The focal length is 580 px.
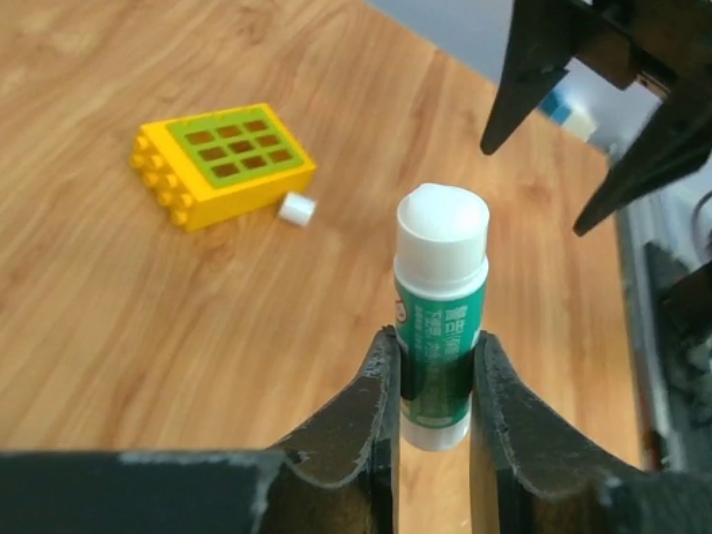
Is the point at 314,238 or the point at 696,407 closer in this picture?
the point at 314,238

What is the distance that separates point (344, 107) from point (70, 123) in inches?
8.79

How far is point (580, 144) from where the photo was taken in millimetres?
708

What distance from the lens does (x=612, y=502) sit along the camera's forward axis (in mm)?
31

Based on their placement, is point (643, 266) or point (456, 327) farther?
point (643, 266)

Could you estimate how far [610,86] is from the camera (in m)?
0.740

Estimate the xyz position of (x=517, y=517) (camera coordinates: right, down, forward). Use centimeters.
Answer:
(1.3, 2.0, 4.5)

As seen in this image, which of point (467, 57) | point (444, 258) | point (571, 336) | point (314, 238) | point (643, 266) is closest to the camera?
point (444, 258)

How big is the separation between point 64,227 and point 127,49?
17.2 cm

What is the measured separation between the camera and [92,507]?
3.4 cm

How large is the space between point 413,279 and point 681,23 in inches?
8.08

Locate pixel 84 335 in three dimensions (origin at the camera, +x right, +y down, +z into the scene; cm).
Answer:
(-13.8, 3.5, 32.6)

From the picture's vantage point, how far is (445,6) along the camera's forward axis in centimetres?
72.3

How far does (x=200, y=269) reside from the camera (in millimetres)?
377

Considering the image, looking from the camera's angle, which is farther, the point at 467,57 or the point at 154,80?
the point at 467,57

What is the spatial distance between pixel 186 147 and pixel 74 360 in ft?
0.468

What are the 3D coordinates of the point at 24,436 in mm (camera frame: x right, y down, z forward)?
(-148, 77, 288)

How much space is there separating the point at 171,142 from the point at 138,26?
15.3 centimetres

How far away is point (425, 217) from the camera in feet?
0.354

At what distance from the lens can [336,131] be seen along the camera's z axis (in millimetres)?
512

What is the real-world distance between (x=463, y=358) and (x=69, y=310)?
0.868 feet

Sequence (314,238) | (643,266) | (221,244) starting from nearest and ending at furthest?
(221,244)
(314,238)
(643,266)

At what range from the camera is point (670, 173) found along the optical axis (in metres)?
0.282
